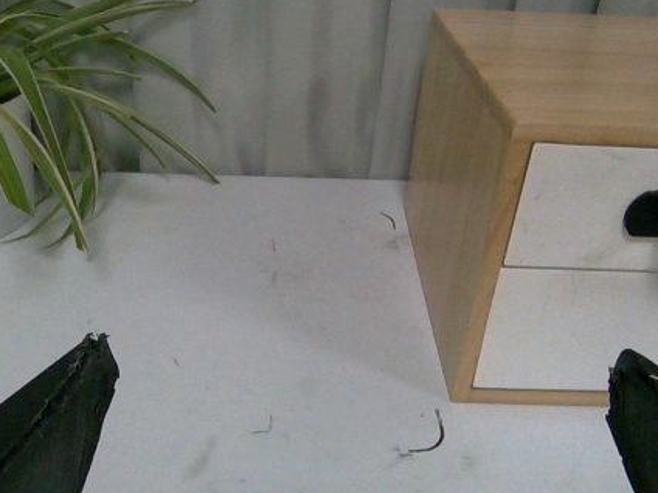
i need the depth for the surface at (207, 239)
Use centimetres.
around 60.1 cm
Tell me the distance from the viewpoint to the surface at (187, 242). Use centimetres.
around 59.4 cm
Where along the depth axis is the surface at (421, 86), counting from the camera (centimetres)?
around 62.2 cm
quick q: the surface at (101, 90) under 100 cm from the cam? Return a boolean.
true
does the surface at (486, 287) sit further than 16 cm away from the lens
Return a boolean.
true
